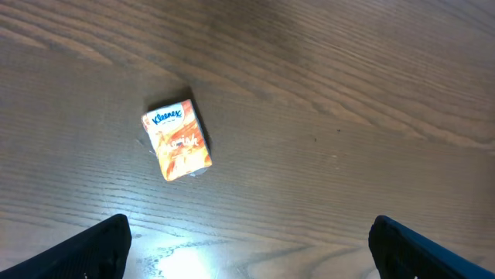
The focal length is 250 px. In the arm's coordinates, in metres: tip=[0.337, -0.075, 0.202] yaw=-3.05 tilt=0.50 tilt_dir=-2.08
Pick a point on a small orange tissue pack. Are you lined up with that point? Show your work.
Small orange tissue pack: at (171, 123)
Going straight down, the gripper lands at: (198, 164)
Offset right in the image ≈ -0.027 m
Offset up in the image ≈ 0.043 m
Image right, in the arm's axes = (cos(yaw), sin(yaw)) = (cos(-3.05), sin(-3.05)) = (-0.996, -0.091)
Image up, in the arm's axes = (-sin(yaw), cos(yaw)) = (0.091, -0.996)
Move = offset right × image right + offset up × image up = -0.027 × (-0.996, -0.091) + 0.043 × (0.091, -0.996) = (0.031, -0.040) m
Target = tip + move = (0.337, -0.075) + (0.031, -0.040) = (0.368, -0.115) m
Length of the move = √(0.031² + (-0.040)²) = 0.051 m
Lined up (within 0.02 m)? 0.051 ≥ 0.02, so no
